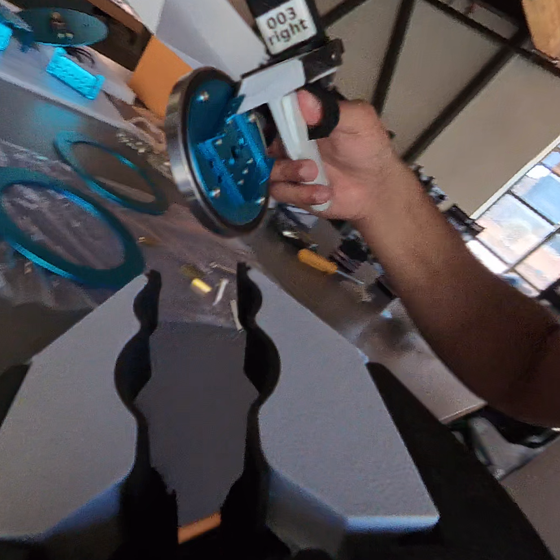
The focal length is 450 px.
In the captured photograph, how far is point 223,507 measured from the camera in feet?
0.68

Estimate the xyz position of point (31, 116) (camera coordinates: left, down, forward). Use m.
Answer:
(0.225, -0.146, 0.388)

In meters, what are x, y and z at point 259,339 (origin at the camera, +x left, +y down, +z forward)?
(0.006, 0.014, 0.103)

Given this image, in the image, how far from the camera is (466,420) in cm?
195.6

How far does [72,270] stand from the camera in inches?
10.08

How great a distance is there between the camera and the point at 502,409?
1.587ft

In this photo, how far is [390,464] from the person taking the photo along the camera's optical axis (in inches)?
2.96

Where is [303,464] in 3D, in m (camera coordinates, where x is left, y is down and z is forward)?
(-0.003, 0.030, 0.072)

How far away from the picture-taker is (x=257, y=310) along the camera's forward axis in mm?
114

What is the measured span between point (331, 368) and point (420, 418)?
1.9 cm

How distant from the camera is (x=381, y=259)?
17.81 inches

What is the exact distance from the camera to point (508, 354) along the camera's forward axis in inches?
18.04

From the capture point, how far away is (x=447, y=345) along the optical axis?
0.47 meters
